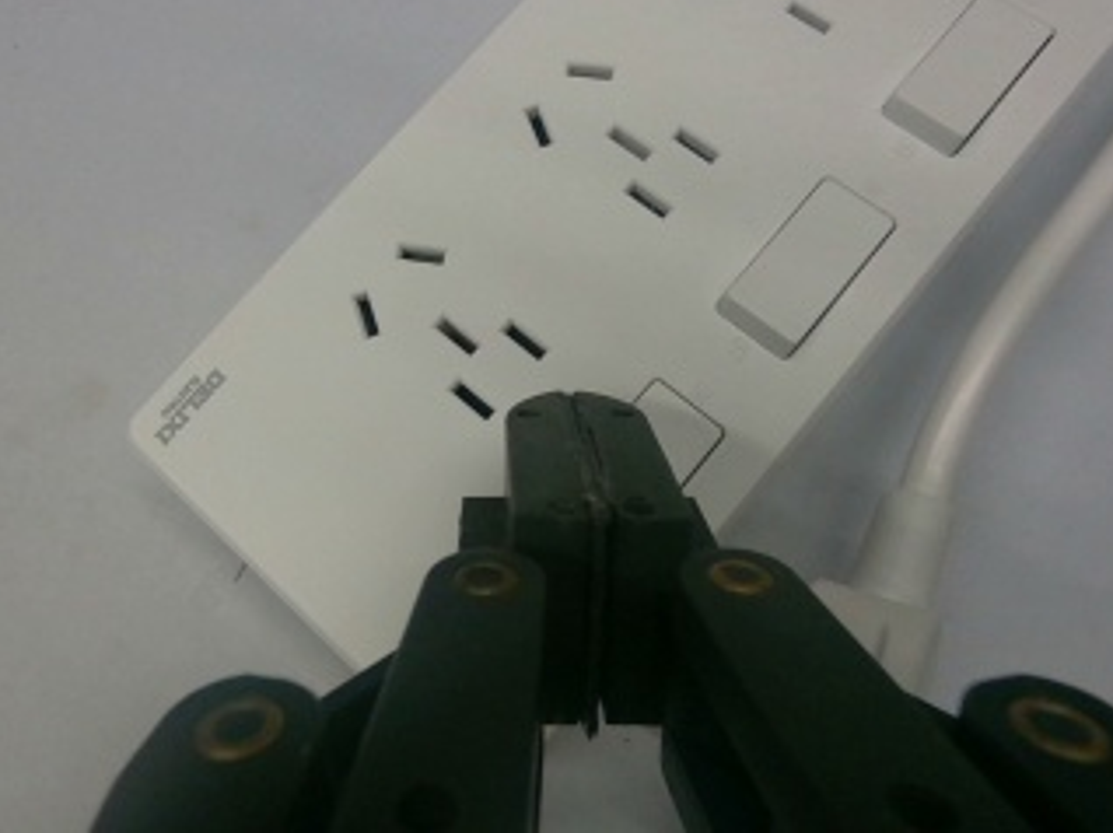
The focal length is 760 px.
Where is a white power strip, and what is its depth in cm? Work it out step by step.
Location: (656, 215)
Edge pixels: (475, 56), (830, 389)
Apparent size = √((830 − 475)² + (389 − 56)²) = 487 px
Physical size ≈ 8.3 cm
Distance = focal length × physical size / apparent size = 760 × 8.3 / 487 = 13.0 cm
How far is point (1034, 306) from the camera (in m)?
0.12
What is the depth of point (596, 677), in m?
0.08
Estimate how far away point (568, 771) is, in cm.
12.4
